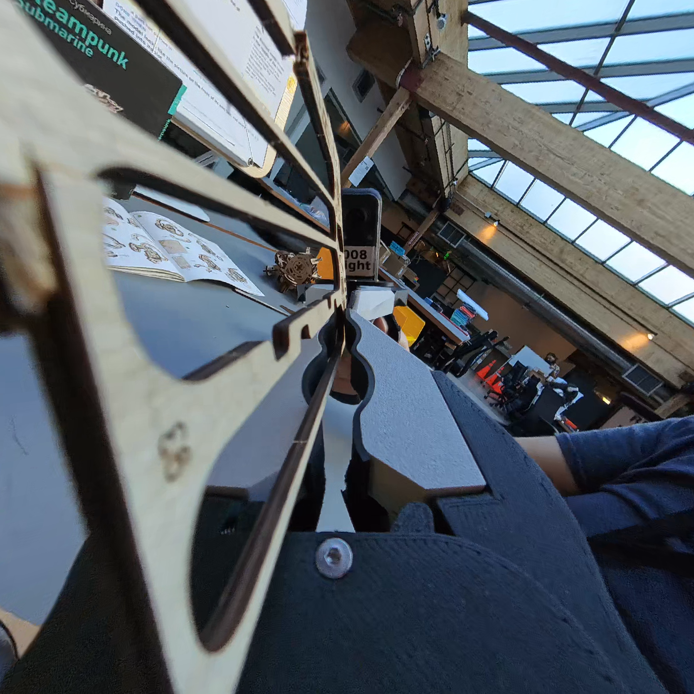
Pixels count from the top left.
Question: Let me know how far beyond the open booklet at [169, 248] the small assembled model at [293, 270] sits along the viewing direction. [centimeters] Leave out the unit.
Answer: 18.5

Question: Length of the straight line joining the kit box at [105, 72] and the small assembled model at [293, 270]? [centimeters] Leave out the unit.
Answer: 33.0

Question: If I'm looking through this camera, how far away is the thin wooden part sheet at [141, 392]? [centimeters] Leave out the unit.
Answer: 3.6

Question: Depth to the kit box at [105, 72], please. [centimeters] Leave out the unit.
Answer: 31.2

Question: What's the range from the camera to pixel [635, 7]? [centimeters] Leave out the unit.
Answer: 391.3

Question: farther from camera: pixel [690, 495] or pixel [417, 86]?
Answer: pixel [417, 86]

